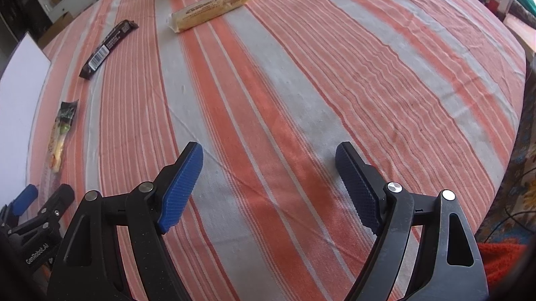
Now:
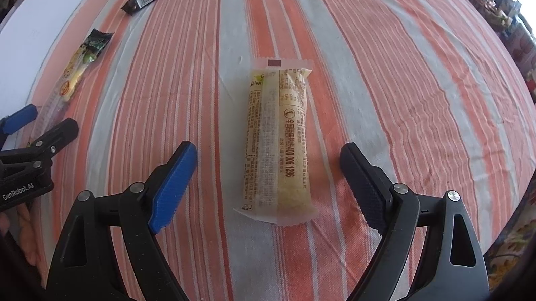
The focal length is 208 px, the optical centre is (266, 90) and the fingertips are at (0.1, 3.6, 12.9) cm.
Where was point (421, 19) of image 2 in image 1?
out of view
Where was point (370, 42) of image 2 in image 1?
[298, 28]
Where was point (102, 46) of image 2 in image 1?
[72, 114]
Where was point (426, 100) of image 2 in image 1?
[369, 60]
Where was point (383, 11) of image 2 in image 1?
out of view
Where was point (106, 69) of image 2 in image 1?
[81, 133]
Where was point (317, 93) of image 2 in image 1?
[255, 93]
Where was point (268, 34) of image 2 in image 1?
[202, 56]
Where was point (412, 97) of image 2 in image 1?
[353, 63]
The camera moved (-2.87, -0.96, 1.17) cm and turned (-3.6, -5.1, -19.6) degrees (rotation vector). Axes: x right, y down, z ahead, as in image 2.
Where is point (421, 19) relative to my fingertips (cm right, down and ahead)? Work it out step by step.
Same point in image 1: out of view, so can't triangulate
Depth by eye ≈ 19.6 cm
Right of the camera ≈ 19.5 cm
Down from the camera ≈ -9.0 cm
Offset = (right, down, depth) − fingertips = (19.5, -9.0, 19.6) − (0.1, 3.6, 12.9) = (19.4, -12.6, 6.7) cm
Between the fingers? no
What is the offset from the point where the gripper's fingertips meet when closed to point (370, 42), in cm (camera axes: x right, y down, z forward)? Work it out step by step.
Same point in image 1: (298, 28)
Lens distortion: too large to triangulate
Depth by eye ≈ 16.8 cm
Right of the camera ≈ 9.4 cm
Down from the camera ≈ -4.4 cm
Offset = (right, down, depth) − fingertips = (9.4, -4.4, 16.8) − (0.1, 3.6, 12.9) = (9.3, -8.0, 3.9) cm
Between the fingers? no
